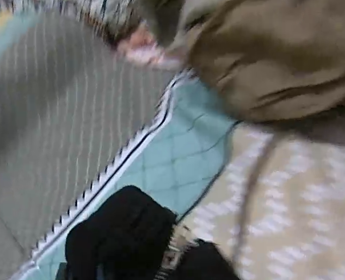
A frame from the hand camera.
> What's the camera depth reading for the spot at pixel column 253, row 278? Don't use digits.
twenty-one centimetres
> What's the distance from my viewpoint to the spot at pixel column 78, row 97? Don't use digits.
forty-one centimetres
> So which is further, the spot at pixel column 157, row 147 or the spot at pixel column 16, row 83?
the spot at pixel column 16, row 83
> Tell me how far into the scene the spot at pixel column 144, row 180 sits, measured from the camera. Don't use digits.
thirty centimetres
> Pick the farther one: the spot at pixel column 15, row 183 or the spot at pixel column 9, row 55.
the spot at pixel column 9, row 55
> How far do you reckon the spot at pixel column 253, row 278 is from the spot at pixel column 15, row 183? Don't use digits.
twenty-six centimetres
> Please compute the straight-line distance between the spot at pixel column 78, row 97 and the spot at pixel column 16, row 83. Don't use digits.
eight centimetres
> I'm wondering how far the spot at pixel column 157, row 147 is from the spot at pixel column 9, row 55. Don't use digits.
twenty-four centimetres
